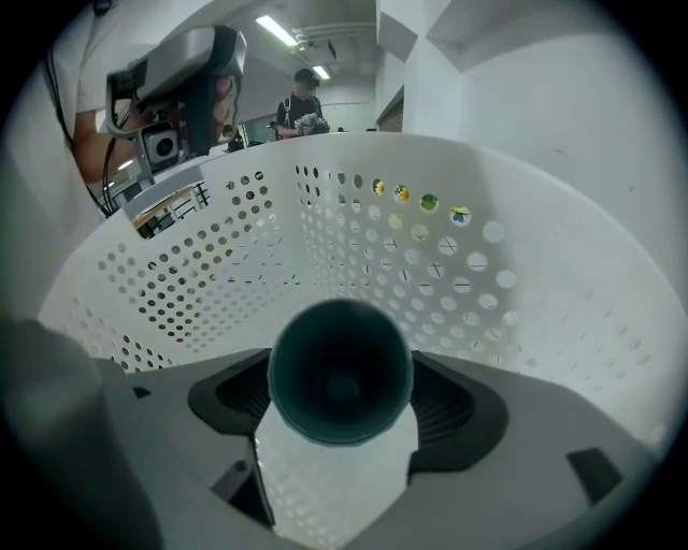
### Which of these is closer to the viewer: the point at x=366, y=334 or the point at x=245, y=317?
the point at x=366, y=334

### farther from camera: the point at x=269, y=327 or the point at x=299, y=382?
the point at x=269, y=327

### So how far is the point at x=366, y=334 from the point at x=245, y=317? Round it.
roughly 22 cm

